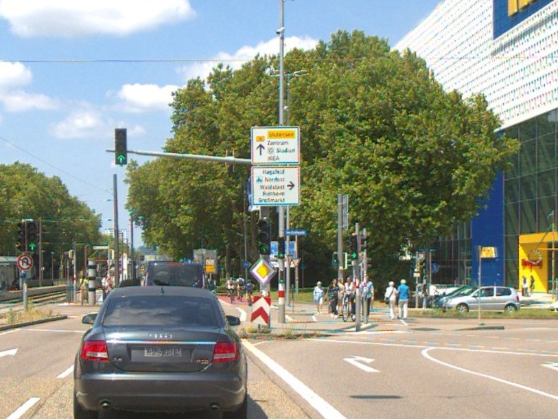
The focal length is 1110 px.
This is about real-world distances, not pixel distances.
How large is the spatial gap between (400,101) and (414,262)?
11.0m

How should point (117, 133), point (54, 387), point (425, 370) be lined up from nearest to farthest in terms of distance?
point (54, 387) < point (425, 370) < point (117, 133)

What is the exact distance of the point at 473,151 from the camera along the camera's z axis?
3002 inches

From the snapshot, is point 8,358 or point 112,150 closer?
point 8,358

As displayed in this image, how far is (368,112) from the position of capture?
254 ft

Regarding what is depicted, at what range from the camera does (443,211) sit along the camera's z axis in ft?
258

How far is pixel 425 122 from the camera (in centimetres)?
7644

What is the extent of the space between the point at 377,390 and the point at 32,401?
4995 millimetres

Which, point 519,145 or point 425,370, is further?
point 519,145

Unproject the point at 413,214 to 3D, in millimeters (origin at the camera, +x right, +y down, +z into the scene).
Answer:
(9372, 375, 78549)

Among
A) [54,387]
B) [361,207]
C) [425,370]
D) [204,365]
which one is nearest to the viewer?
[204,365]

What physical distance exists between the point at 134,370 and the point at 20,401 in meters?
3.43

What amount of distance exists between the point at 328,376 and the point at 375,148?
58213 millimetres

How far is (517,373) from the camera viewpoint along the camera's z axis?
19.7 meters

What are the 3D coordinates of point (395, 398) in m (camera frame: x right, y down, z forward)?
(1.53, 2.37, 14.58)

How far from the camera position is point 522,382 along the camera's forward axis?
17.5m

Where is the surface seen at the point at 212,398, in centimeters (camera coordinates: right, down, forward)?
(-64, 172, 1055)

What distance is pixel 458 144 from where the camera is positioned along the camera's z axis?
252 feet

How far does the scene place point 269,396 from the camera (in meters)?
14.6

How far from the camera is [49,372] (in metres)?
17.7

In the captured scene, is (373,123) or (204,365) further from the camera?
(373,123)

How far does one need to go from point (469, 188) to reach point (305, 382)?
61.4m

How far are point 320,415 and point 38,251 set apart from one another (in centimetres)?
2988
